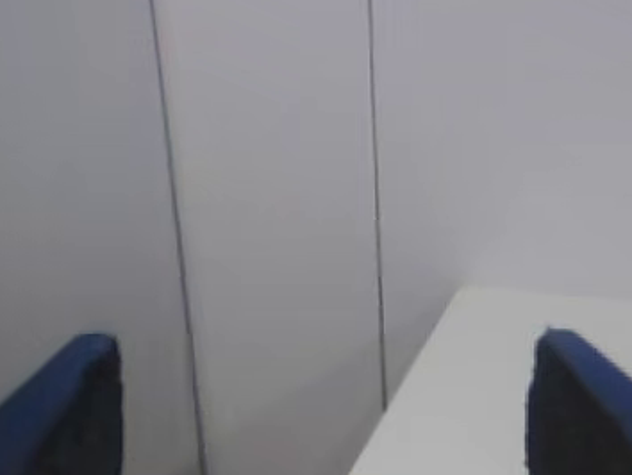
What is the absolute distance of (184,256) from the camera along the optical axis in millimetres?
1437

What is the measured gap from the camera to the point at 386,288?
1.326 m

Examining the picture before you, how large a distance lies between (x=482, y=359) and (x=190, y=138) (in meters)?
0.583

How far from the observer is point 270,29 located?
1.252 metres

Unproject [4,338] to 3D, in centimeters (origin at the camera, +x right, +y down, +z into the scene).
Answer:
(-39.4, 12.6, 112.8)

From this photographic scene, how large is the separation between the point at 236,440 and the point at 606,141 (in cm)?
79.0

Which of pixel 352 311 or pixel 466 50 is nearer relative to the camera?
pixel 466 50

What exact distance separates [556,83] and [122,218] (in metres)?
0.642

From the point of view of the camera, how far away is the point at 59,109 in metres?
1.156

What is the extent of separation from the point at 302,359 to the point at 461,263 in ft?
1.039

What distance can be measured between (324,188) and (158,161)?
0.264 meters

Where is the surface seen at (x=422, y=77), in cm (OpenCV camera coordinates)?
(14.7, -22.0, 119.7)

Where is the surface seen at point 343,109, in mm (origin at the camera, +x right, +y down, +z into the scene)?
(40, -184, 1254)

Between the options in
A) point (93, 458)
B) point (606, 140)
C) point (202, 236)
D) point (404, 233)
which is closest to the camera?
point (93, 458)

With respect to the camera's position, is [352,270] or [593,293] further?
[352,270]

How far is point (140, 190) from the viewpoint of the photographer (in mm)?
1322

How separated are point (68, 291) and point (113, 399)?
1141 millimetres

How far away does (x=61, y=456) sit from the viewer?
0.320 feet

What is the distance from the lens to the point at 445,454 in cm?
85.9

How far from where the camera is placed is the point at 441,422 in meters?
0.917

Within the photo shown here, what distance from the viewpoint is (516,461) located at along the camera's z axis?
844 millimetres

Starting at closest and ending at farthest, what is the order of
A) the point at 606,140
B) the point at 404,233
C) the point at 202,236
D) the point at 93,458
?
the point at 93,458 → the point at 606,140 → the point at 404,233 → the point at 202,236

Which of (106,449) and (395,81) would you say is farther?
(395,81)
